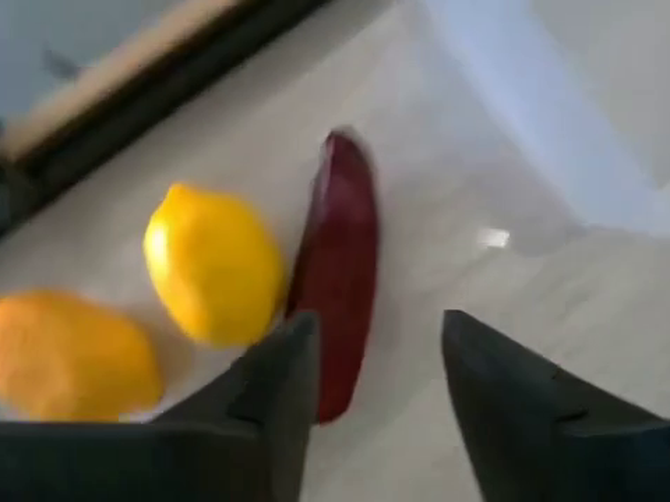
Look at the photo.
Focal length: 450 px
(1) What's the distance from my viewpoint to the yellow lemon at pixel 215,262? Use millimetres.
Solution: It's about 170mm away.
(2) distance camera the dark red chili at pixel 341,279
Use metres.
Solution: Estimated at 0.186m.
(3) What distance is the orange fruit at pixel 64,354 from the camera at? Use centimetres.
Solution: I'd estimate 16.9cm.
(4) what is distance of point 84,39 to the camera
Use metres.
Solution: Roughly 0.220m from the viewpoint.
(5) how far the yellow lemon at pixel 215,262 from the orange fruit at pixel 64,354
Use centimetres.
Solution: Somewhere around 6.5cm.
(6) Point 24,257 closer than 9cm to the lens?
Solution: no
